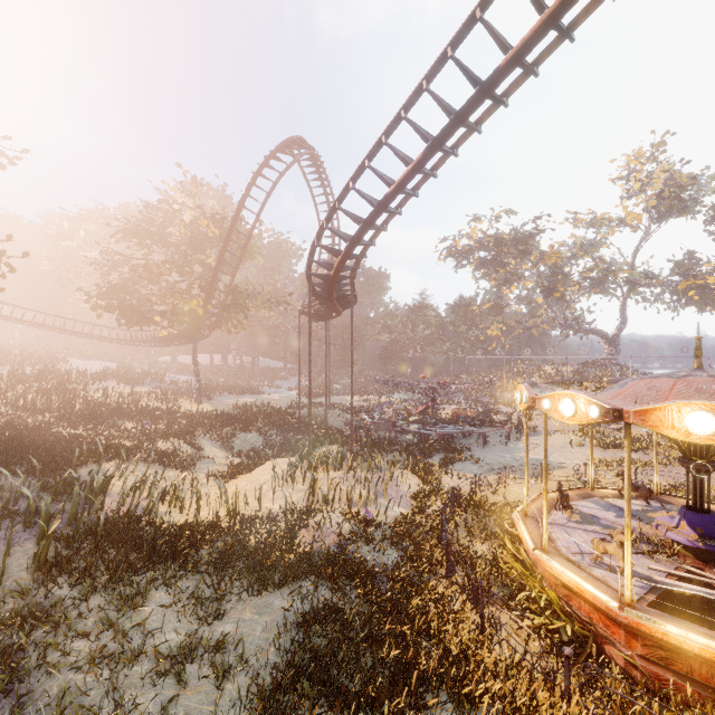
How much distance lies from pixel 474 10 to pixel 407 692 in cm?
1393

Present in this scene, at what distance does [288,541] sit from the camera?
33.7 feet

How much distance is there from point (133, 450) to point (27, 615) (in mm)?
12074

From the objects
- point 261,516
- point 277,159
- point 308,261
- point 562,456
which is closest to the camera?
point 261,516

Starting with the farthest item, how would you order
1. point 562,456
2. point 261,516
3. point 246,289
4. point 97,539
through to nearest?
point 246,289, point 562,456, point 261,516, point 97,539

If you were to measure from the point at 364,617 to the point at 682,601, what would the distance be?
7.83 m

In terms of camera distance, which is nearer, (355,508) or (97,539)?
(97,539)

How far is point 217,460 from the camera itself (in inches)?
778

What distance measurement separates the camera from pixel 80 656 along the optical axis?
18.2ft

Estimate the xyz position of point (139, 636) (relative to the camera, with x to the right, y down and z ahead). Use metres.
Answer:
(-3.77, 4.81, 6.17)

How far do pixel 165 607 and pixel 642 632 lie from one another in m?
8.83

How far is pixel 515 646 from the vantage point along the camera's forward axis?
7.10 m

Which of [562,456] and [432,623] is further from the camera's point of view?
[562,456]

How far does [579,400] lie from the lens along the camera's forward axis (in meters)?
7.12

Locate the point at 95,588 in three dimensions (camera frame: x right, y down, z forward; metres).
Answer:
(-5.04, 4.44, 6.88)

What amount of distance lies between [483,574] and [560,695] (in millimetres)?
3816

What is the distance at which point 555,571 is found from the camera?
7.63 m

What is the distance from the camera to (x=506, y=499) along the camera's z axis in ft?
49.0

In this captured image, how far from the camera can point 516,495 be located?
1530cm

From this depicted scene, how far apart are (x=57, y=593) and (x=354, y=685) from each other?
5987mm

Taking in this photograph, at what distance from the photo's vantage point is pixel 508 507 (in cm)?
1420

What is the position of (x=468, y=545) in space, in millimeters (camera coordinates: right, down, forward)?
(3534, 5986, 11367)

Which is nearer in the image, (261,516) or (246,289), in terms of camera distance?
(261,516)
